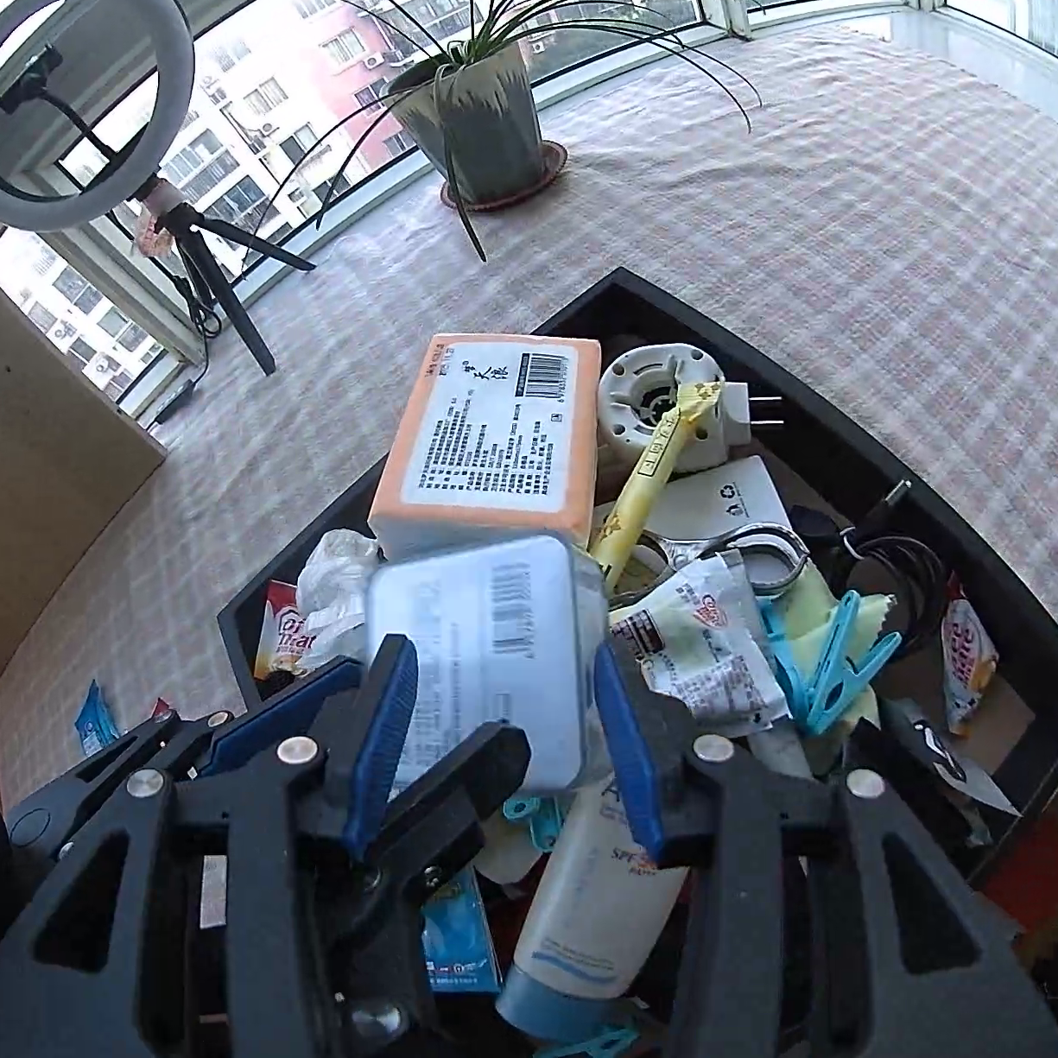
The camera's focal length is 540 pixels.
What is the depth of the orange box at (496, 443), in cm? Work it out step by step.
Real size ≈ 8.1 cm
Edge pixels: (395, 441), (596, 446)
Size in the image = √((596 - 395)² + (446 - 441)²) = 201 px
Distance from the camera = focal length × real size / size in the image = 540 × 8.1 / 201 = 21.8 cm
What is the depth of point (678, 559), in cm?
18.9
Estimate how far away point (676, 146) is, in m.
0.40
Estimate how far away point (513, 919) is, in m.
0.16
